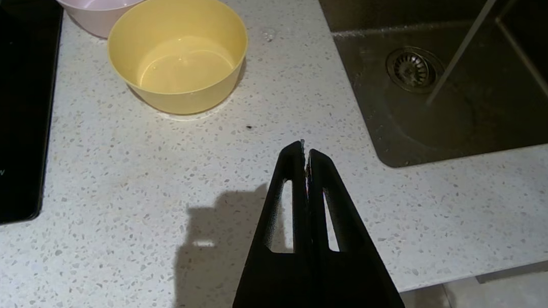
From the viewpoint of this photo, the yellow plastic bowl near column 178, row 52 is 34.2 cm away.
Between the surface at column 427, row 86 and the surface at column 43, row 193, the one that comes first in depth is the surface at column 43, row 193.
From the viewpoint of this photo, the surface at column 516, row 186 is 29.7 cm away.
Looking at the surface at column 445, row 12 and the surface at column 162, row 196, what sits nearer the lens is the surface at column 162, row 196.
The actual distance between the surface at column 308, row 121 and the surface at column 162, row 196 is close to 14.9 cm.
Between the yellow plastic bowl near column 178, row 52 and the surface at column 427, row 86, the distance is 50.8 cm.
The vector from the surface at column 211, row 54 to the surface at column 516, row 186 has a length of 31.7 cm.
